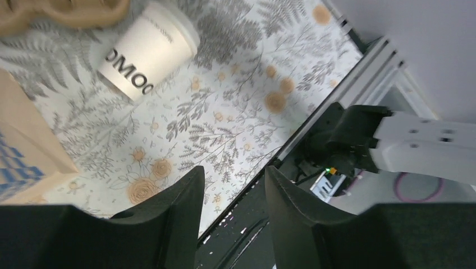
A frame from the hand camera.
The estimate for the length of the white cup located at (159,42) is 4.9 inches.
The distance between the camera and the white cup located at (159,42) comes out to 11.7 inches.
